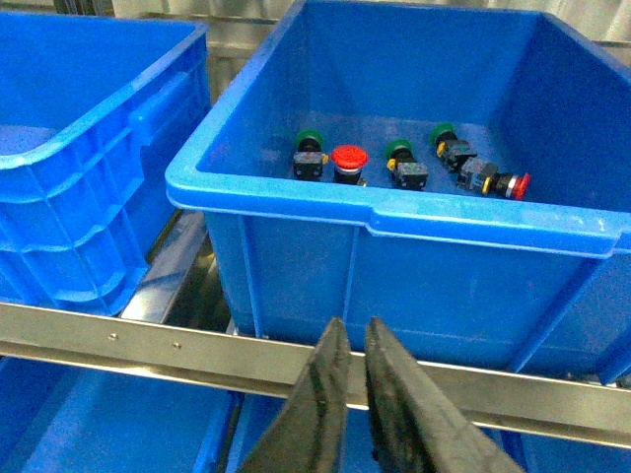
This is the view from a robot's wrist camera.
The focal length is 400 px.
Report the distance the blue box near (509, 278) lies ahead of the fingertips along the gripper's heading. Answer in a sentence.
To be level with the blue box near (509, 278), the gripper must still advance 11.7 cm.

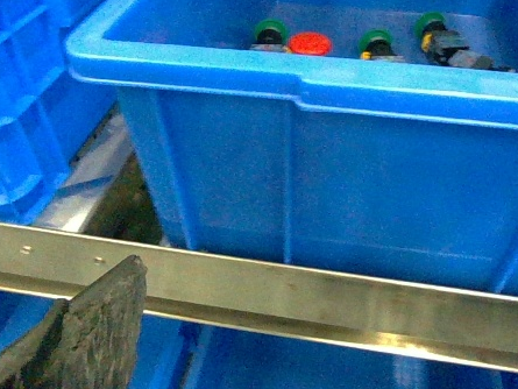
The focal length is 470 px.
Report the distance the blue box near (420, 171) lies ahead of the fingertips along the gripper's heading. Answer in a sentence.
To be level with the blue box near (420, 171), the gripper must still advance 12.1 cm.

